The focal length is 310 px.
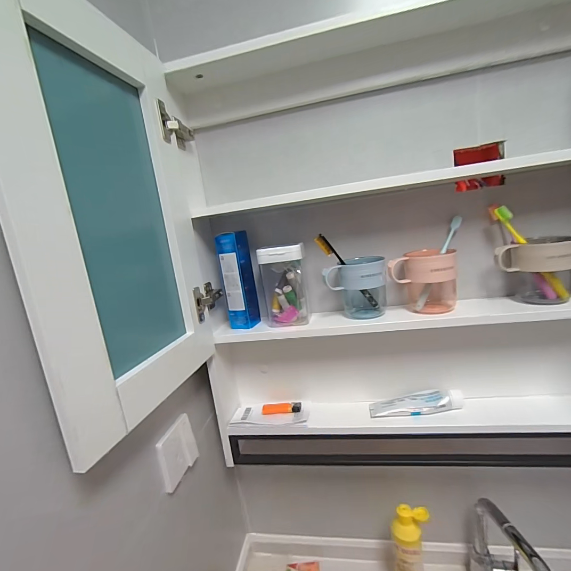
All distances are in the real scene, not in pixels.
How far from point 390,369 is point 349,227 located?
0.300 metres

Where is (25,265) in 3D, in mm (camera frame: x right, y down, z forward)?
(-228, -17, 274)

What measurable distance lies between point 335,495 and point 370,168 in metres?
0.757

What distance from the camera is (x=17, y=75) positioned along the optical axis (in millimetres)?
277

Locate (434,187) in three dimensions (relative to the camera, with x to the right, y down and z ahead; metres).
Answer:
(0.279, -0.182, 0.584)

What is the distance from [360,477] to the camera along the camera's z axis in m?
0.760

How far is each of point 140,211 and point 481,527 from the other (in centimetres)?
86.5

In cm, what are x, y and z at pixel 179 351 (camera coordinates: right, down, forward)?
(-18.2, 11.3, 53.5)

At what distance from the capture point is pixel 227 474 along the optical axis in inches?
27.99

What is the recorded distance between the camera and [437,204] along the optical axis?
23.29 inches

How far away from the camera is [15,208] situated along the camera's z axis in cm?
26.9

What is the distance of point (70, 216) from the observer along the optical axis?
0.317m

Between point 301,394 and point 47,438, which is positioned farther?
point 301,394

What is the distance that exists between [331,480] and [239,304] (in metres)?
0.519

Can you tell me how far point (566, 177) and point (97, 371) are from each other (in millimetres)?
756

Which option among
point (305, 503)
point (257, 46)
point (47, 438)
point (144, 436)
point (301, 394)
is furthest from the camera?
point (305, 503)

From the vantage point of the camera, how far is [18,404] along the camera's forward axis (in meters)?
0.301

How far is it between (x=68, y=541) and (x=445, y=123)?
30.68 inches

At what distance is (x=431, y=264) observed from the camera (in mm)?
513

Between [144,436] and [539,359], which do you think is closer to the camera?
[144,436]

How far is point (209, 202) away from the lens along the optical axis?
2.113ft

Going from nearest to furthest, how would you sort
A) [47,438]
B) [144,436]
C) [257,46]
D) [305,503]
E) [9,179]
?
1. [9,179]
2. [47,438]
3. [144,436]
4. [257,46]
5. [305,503]

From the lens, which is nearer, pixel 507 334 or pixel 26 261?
pixel 26 261
